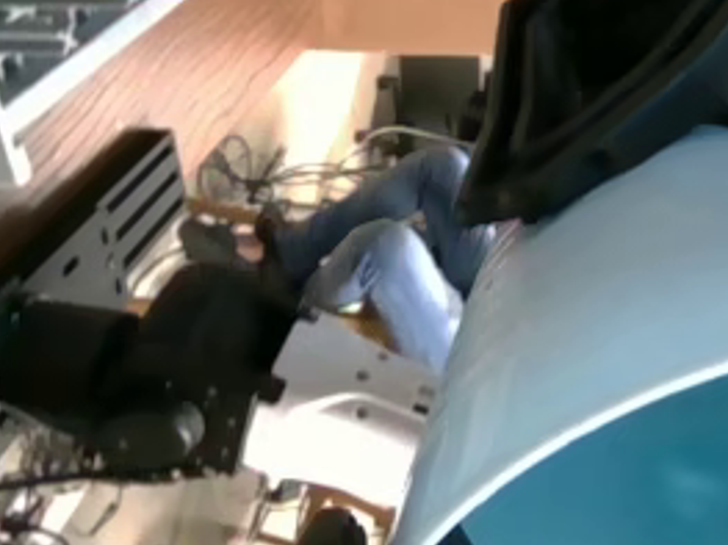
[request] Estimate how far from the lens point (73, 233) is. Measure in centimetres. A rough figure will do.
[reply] Close to 49 centimetres.
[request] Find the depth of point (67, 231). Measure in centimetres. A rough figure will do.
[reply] That's 49 centimetres.
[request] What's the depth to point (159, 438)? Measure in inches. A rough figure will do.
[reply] It's 15 inches away.
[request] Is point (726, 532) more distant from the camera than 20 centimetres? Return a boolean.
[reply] False
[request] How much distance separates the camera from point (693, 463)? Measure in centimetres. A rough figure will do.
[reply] 13 centimetres, roughly.
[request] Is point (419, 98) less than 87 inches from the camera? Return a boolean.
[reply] False
